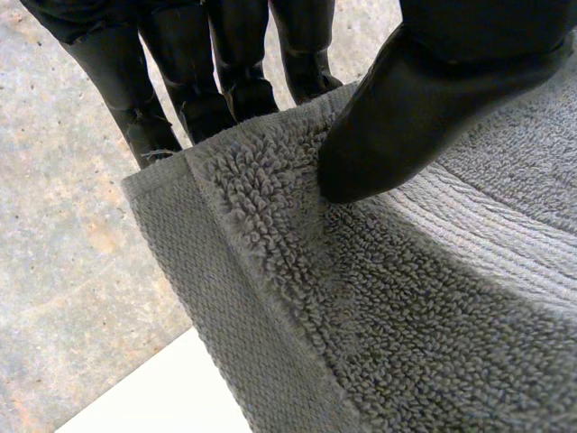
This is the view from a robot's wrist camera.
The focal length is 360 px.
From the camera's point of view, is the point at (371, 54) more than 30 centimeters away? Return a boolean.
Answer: true
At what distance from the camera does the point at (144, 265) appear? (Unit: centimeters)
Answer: 43.2
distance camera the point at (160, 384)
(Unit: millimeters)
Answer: 366
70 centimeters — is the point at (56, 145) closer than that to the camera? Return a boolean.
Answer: true
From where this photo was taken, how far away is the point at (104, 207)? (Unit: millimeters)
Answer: 417
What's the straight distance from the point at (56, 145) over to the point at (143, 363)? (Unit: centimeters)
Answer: 27.5
